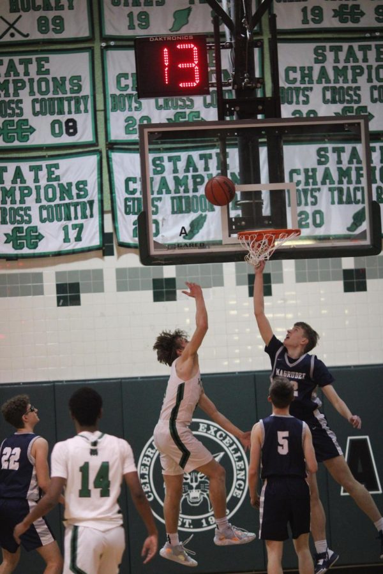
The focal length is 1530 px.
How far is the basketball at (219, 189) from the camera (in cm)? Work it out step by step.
Endpoints: (219, 175), (219, 206)
True span ≈ 26.9 cm
Span in the image = 206 - 175 = 31 px
Distance from the camera = focal length × true span / span in the image = 1530 × 26.9 / 31 = 1327.6 cm
